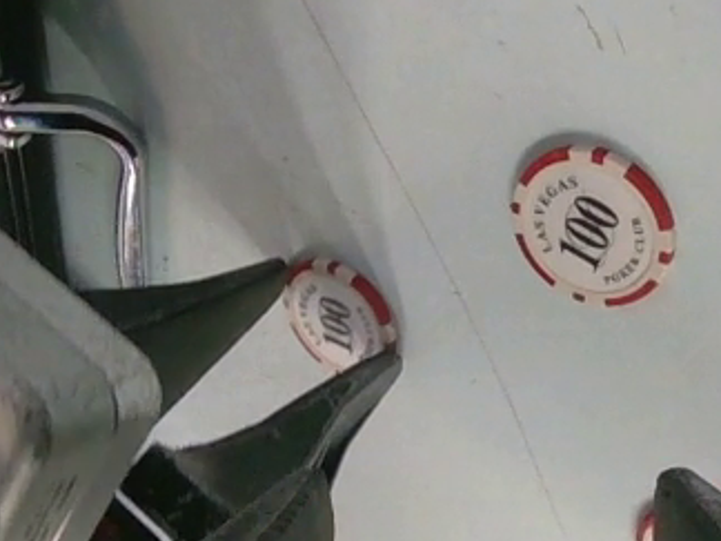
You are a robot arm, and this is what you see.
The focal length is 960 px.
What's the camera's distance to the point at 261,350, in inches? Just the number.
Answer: 12.6
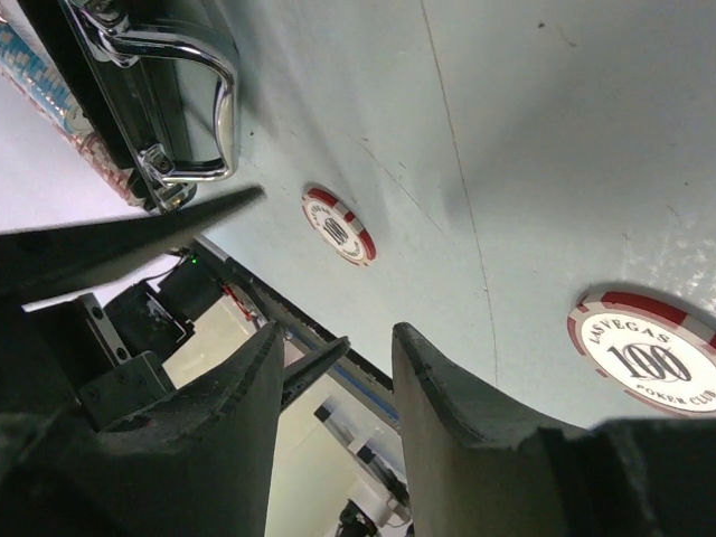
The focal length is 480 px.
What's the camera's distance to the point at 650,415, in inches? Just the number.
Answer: 5.3
